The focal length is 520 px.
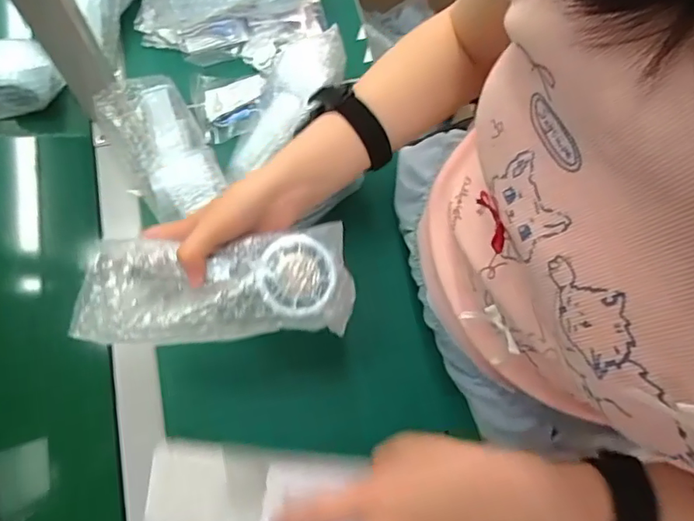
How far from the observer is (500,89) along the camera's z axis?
0.856 ft

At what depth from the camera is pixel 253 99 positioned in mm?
549

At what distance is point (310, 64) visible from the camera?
0.534 meters

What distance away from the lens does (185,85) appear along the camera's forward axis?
22.52 inches

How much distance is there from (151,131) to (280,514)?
1.224ft

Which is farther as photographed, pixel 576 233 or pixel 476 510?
pixel 476 510

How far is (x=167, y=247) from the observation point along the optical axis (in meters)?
0.371

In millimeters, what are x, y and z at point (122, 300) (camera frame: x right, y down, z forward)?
(-148, 26, 330)

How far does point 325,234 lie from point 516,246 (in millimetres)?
186

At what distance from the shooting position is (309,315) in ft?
1.228

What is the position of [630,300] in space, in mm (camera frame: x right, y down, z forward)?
(111, 14, 230)

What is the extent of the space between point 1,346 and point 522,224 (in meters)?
0.780

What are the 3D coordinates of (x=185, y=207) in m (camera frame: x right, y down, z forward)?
(-0.152, -0.050, 0.468)

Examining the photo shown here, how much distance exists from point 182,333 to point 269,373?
25.6cm

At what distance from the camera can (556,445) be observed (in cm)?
45.8

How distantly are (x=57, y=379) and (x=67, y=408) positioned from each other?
4.9 centimetres

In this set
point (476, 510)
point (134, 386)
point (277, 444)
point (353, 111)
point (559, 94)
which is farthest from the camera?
point (277, 444)

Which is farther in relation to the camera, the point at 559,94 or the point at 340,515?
the point at 340,515

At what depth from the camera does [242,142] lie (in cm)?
53.7

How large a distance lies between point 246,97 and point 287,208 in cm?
22.9

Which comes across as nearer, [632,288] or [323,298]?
[632,288]

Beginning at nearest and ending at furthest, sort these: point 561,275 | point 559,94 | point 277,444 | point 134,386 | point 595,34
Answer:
point 595,34 → point 559,94 → point 561,275 → point 134,386 → point 277,444

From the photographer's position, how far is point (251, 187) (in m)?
0.372
